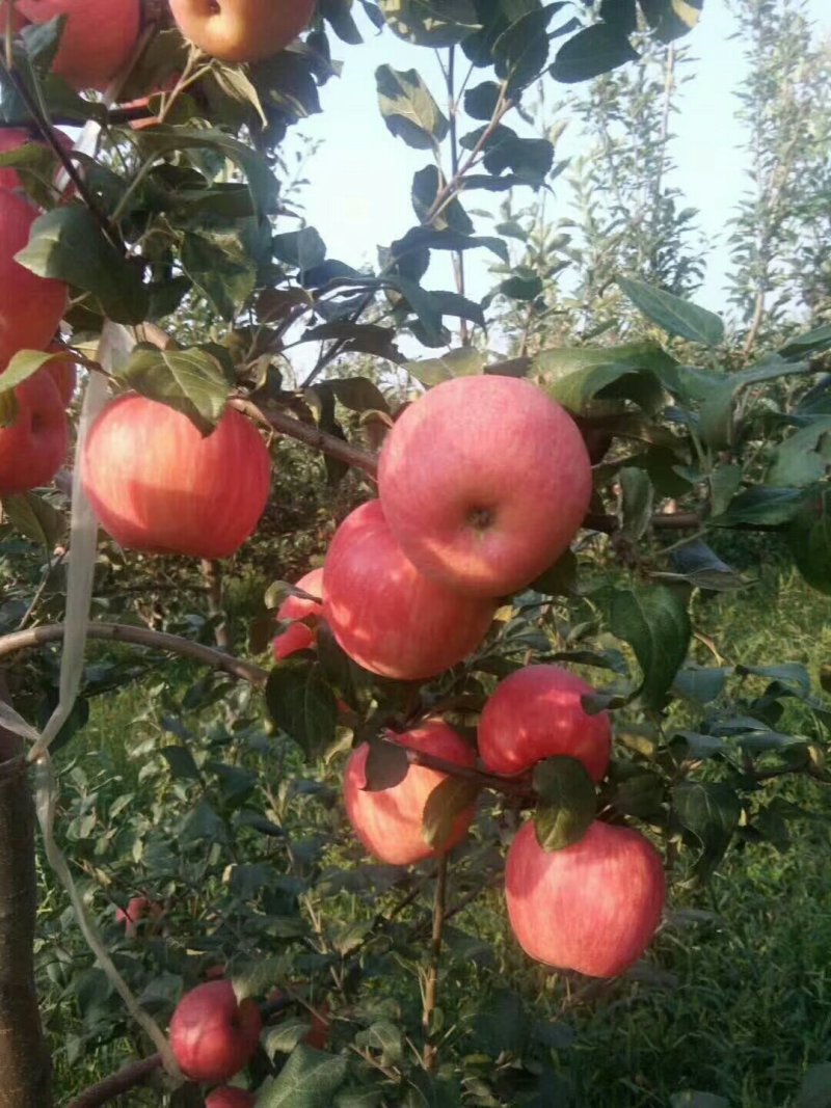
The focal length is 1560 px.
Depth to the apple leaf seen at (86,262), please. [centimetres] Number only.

65.5

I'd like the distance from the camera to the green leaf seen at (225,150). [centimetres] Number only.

65.8

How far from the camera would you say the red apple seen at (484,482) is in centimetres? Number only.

63.6

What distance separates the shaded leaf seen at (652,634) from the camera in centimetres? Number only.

62.3

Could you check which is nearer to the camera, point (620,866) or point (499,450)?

point (499,450)

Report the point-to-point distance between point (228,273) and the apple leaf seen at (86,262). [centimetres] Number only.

7.9

